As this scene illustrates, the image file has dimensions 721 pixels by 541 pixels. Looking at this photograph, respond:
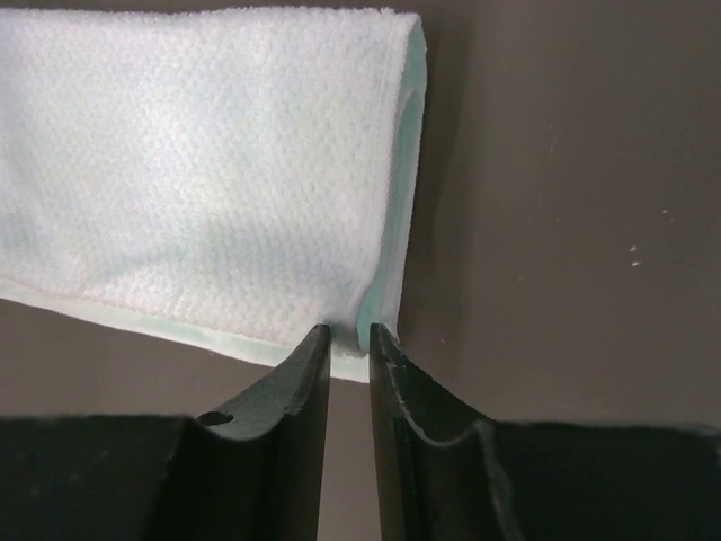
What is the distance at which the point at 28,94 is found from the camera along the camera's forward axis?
7.42 inches

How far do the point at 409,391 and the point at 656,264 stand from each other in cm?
11.0

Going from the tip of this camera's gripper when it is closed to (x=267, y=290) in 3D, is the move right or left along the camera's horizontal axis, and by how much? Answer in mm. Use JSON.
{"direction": "left", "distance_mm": 31}

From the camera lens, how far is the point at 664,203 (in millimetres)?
144

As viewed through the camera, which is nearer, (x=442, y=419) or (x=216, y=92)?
(x=442, y=419)

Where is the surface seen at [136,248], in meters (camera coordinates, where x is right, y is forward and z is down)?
(-0.095, 0.186, -0.011)

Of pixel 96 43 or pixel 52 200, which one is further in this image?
pixel 52 200

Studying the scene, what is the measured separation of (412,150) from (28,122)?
0.170 m

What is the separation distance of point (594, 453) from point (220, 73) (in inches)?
6.66

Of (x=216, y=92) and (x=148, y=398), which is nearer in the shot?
(x=216, y=92)

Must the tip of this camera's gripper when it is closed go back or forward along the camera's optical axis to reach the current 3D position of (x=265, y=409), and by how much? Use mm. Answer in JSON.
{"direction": "back", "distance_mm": 71}

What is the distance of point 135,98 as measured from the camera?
17.4 centimetres

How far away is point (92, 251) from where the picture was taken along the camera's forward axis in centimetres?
19.4

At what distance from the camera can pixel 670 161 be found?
0.142 metres

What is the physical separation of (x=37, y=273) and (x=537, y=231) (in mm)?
219

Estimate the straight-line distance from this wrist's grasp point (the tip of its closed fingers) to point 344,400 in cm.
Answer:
5.3

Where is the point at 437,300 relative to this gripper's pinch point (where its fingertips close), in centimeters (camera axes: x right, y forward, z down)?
(3.3, 2.2, -1.0)

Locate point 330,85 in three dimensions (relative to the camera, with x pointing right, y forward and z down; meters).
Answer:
(-0.010, 0.144, -0.062)

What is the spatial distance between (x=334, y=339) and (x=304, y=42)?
0.102 meters

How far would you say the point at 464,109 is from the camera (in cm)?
15.8

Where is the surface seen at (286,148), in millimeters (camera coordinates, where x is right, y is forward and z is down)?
(-26, 156, -44)

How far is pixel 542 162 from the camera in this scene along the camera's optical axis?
153 millimetres

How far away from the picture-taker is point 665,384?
0.498 feet

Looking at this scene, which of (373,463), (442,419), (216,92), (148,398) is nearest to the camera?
(442,419)

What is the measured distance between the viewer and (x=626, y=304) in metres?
0.152

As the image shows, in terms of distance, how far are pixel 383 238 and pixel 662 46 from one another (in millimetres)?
107

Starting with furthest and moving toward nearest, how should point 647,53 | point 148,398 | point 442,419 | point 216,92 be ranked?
point 148,398 → point 216,92 → point 647,53 → point 442,419
